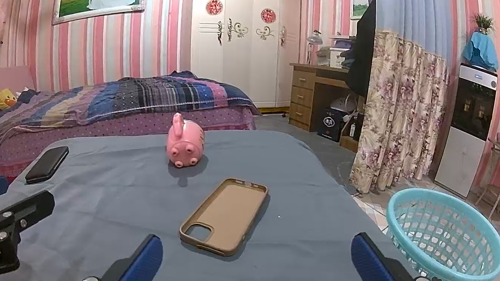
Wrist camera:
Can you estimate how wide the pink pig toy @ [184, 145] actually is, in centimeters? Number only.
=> 7.4
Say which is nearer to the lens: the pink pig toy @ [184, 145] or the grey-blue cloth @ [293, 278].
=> grey-blue cloth
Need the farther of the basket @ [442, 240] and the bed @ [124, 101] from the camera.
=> bed
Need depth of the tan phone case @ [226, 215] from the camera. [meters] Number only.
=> 0.308
